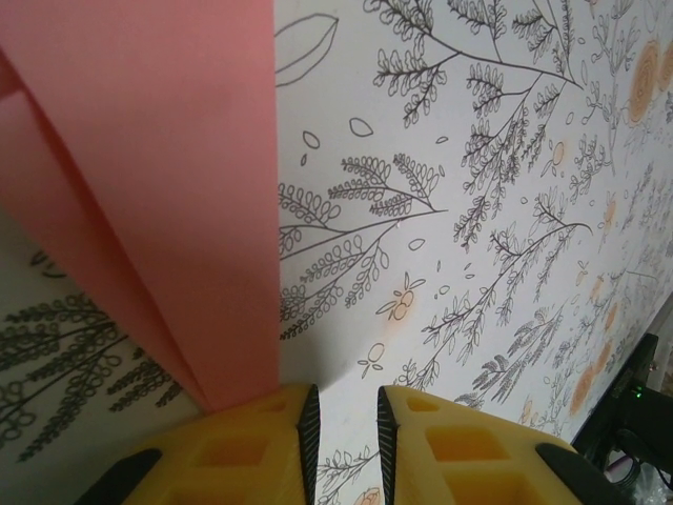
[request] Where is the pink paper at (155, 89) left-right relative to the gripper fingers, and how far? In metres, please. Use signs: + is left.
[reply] +0.027
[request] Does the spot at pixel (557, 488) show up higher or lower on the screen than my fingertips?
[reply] lower
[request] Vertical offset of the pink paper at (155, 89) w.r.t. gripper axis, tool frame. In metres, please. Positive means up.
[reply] +0.068
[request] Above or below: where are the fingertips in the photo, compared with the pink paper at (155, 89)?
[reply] below
